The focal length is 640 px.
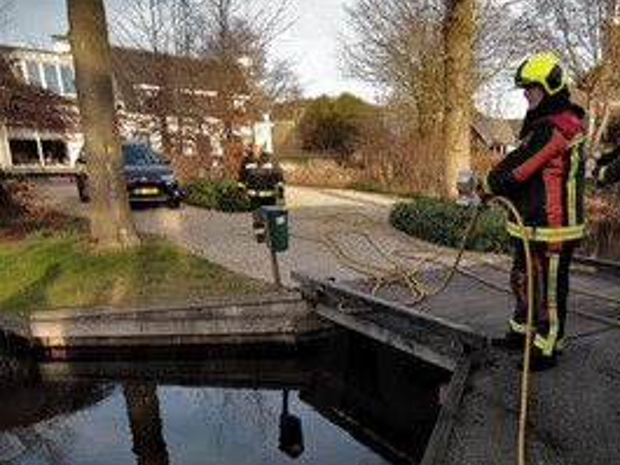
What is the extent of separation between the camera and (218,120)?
29.1 metres

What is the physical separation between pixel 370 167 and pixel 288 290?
24287 millimetres

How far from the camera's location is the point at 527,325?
4760mm

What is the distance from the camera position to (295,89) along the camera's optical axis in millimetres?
31299

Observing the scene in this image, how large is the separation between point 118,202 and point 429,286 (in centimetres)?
652

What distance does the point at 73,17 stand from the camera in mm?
12114

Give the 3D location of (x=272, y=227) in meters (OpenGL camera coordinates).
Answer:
(-0.40, 0.02, -8.91)

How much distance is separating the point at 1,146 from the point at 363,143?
16815mm

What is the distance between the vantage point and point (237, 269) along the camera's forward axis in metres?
11.4

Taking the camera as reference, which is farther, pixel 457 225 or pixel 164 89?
pixel 164 89

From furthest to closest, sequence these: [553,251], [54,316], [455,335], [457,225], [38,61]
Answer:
[38,61], [457,225], [54,316], [455,335], [553,251]

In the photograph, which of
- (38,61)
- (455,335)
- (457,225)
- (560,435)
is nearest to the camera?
(560,435)

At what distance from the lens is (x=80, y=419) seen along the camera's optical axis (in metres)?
8.00

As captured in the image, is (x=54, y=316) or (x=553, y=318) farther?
(x=54, y=316)

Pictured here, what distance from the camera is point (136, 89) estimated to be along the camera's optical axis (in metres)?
33.0

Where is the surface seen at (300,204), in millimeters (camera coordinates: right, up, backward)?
(-88, 724, -19597)

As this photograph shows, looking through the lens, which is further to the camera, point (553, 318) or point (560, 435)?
point (553, 318)

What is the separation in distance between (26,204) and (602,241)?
14.8m

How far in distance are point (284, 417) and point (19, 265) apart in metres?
7.03

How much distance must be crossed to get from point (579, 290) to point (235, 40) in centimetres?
2312

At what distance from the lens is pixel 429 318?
245 inches

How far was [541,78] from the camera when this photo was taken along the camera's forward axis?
4.35m

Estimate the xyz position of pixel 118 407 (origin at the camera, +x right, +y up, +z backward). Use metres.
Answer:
(-2.22, -2.16, -8.24)
